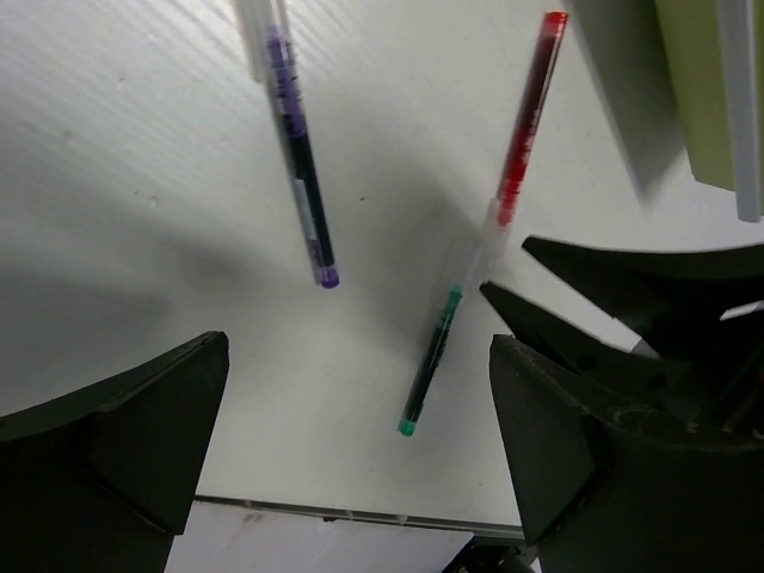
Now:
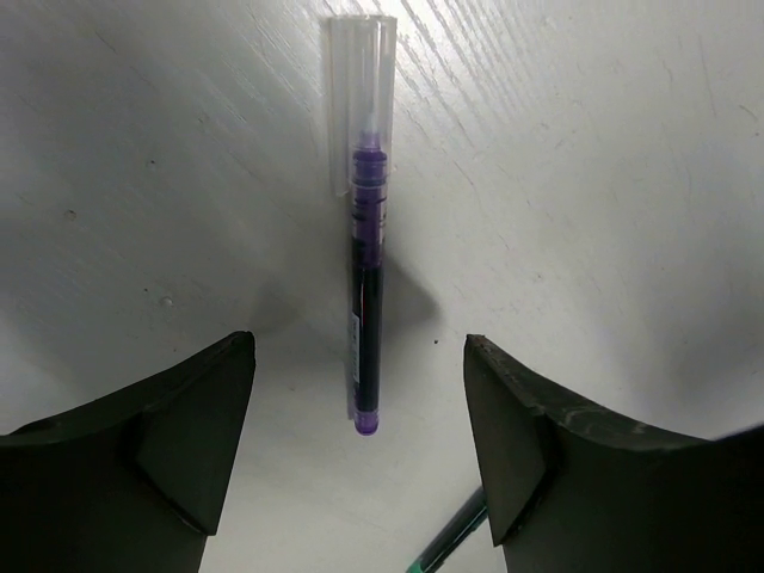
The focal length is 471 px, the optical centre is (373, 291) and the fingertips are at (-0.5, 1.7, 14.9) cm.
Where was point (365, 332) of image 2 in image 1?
[310, 191]
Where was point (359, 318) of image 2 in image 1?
[303, 180]
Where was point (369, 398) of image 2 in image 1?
[326, 251]
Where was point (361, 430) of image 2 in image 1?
[326, 285]
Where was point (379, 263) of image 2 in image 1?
[304, 130]
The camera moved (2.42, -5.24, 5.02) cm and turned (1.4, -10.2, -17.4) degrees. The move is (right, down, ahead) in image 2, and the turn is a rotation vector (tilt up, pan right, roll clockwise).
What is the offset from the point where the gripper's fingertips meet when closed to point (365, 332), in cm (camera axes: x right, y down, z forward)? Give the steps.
In image 1: (310, 191)
Lens distortion: small
With the camera's turn undone = (310, 191) rotated by (-1.4, 10.2, 17.4) degrees = (424, 202)
Disparity in y = 202 - 332 = -130 px
Pixels from centre = 202 - 291 = -89 px
Depth = (focal length * move down - pixels from centre * move ahead) / disparity = (471 * (-5.24) - (-89) * 5.02) / (-130) = (-2468.04 - (-446.78)) / (-130) = -2021.26 / (-130) = 15.5 cm
Right of the camera = (x - centre x) * depth / focal length = (365 - 373) * 15.5 / 471 = -0.3 cm
Down from the camera = (y - centre y) * depth / focal length = (332 - 291) * 15.5 / 471 = 1.3 cm
Offset = (right, down, depth) - fingertips = (-0.3, 1.3, 15.5) - (-0.5, 1.7, 14.9) = (0.2, -0.4, 0.6) cm
Would closing now pinch that exact spot? maybe
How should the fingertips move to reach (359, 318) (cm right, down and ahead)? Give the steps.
In image 1: (303, 180)
Lens distortion: small
With the camera's turn undone = (303, 180) rotated by (-1.4, 10.2, 17.4) degrees = (420, 189)
Disparity in y = 189 - 318 = -129 px
Pixels from centre = 189 - 291 = -102 px
Depth = (focal length * move down - pixels from centre * move ahead) / disparity = (471 * (-5.24) - (-102) * 5.02) / (-129) = (-2468.04 - (-512.04)) / (-129) = -1956 / (-129) = 15.2 cm
Right of the camera = (x - centre x) * depth / focal length = (359 - 373) * 15.2 / 471 = -0.5 cm
Down from the camera = (y - centre y) * depth / focal length = (318 - 291) * 15.2 / 471 = 0.9 cm
Offset = (right, down, depth) - fingertips = (-0.5, 0.9, 15.2) - (-0.5, 1.7, 14.9) = (0.0, -0.8, 0.3) cm
Would closing now pinch that exact spot? maybe
